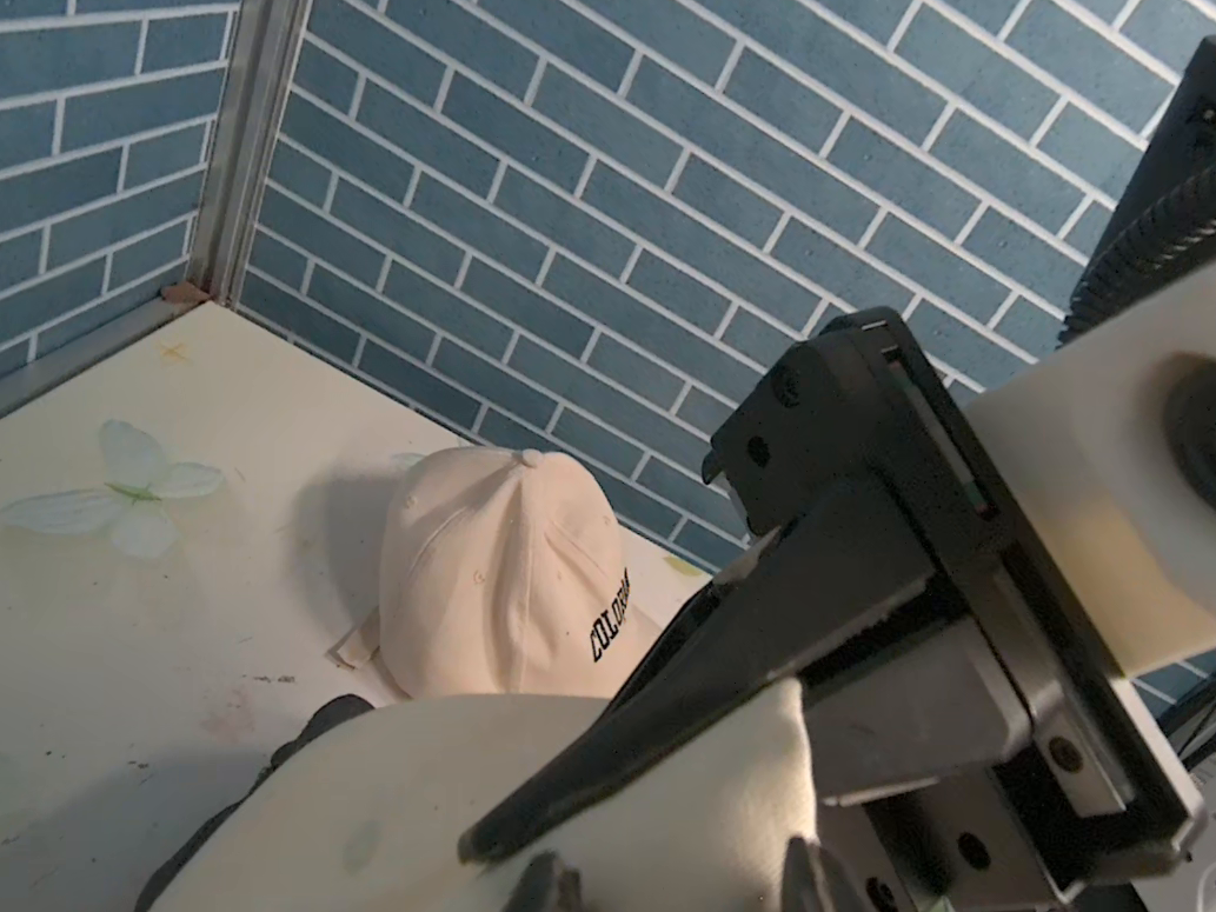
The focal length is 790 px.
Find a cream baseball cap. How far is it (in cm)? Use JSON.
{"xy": [506, 611], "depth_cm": 48.1}
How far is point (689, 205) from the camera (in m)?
0.645
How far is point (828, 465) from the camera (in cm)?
14.7
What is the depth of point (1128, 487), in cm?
8.7
